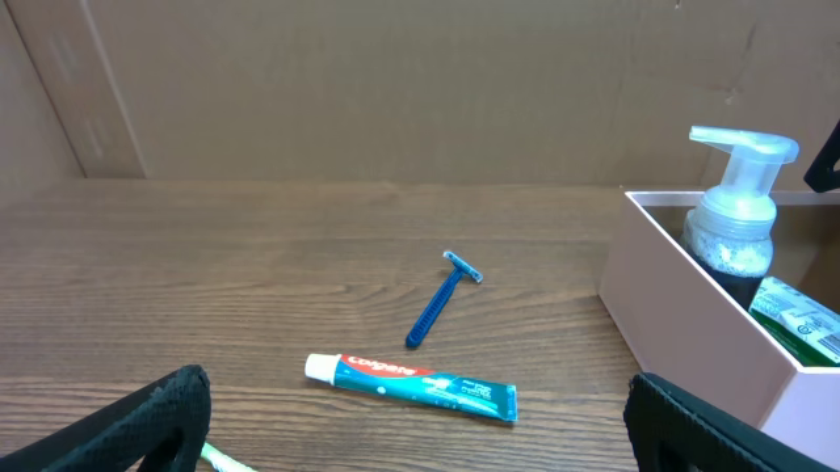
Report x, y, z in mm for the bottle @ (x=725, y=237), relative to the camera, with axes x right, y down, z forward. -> [188, 0, 263]
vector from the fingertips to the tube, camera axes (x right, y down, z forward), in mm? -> [12, 66, 184]
